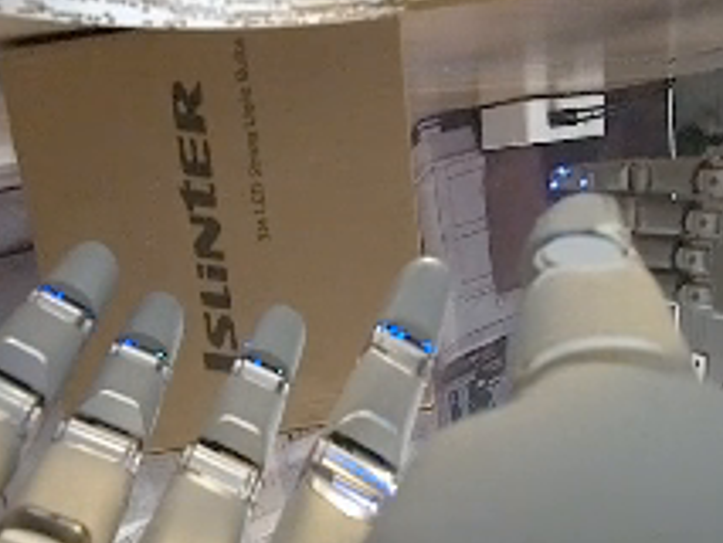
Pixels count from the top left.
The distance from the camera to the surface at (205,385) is 29.0 centimeters.
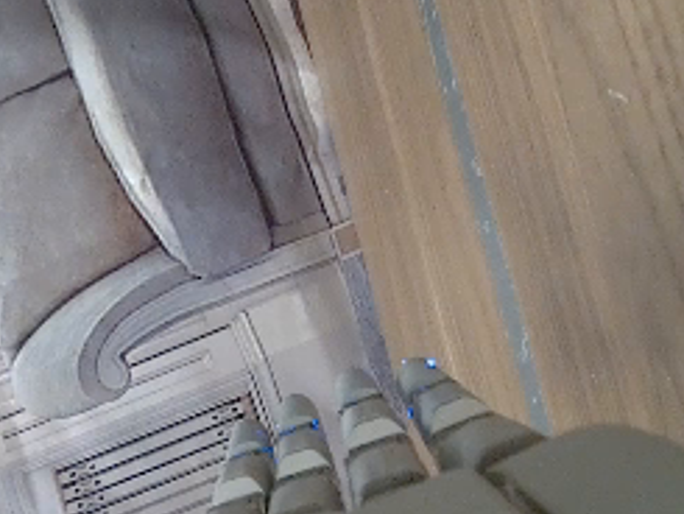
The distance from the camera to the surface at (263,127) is 56.4 centimeters.
